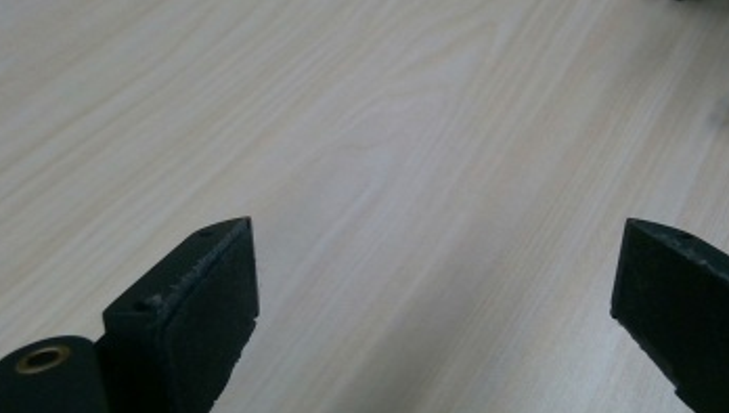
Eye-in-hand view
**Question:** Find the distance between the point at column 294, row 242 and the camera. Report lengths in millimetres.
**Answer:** ~198 millimeters

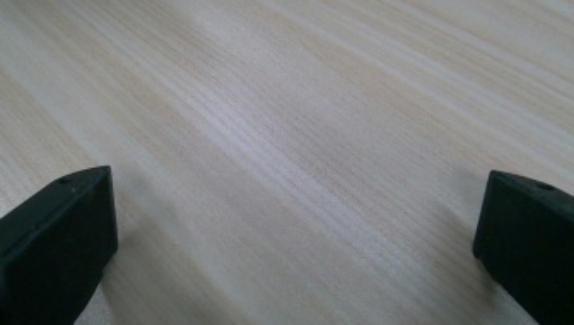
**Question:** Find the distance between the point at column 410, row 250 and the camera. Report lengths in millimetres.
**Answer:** ~100 millimeters

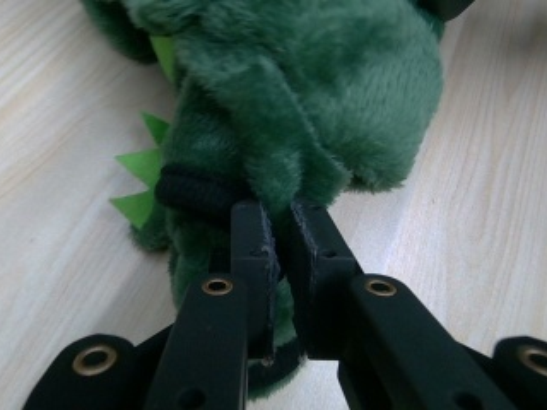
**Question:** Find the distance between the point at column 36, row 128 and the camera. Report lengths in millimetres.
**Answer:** ~154 millimeters

